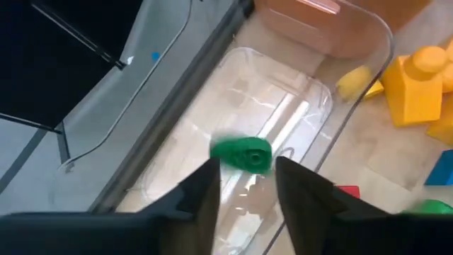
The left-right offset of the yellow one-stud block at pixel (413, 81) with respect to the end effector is 16.1 cm to the right.
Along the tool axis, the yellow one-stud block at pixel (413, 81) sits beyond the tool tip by 11.7 cm.
